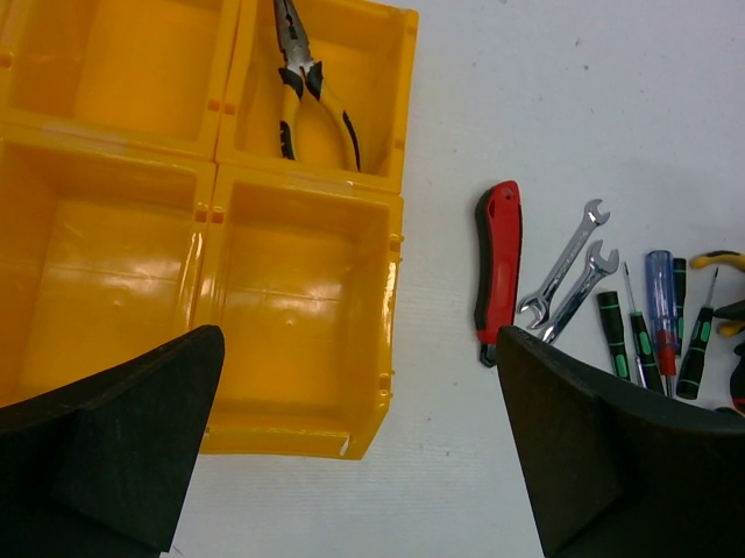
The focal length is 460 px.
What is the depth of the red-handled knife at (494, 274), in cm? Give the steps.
True span ~ 3.2 cm
Edges: (480, 274), (518, 274)
Span in pixels = 518 - 480 = 38 px
Distance from the camera = focal length * true span / span in pixels = 460 * 3.2 / 38 = 38.7 cm
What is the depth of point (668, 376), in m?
0.42
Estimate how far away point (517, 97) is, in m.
0.43
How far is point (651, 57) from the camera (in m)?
0.49
